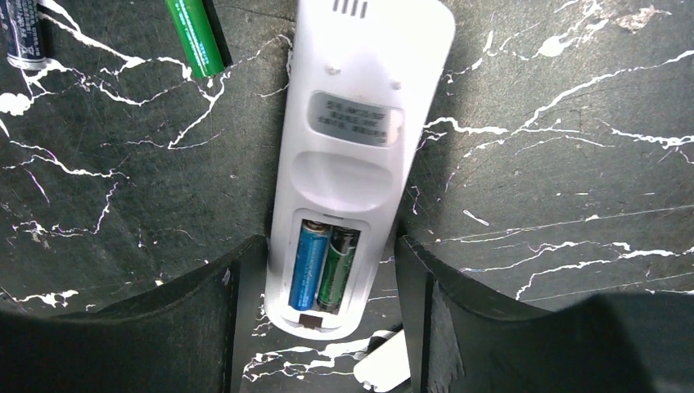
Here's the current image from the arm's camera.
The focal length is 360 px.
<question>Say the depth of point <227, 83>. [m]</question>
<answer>0.123 m</answer>
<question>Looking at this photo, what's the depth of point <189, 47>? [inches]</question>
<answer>4.3 in</answer>
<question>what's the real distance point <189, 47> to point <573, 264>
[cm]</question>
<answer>16.7 cm</answer>
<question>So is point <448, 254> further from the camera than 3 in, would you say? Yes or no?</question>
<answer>yes</answer>
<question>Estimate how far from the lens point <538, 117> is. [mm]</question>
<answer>119 mm</answer>
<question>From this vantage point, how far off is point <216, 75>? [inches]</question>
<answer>4.8 in</answer>
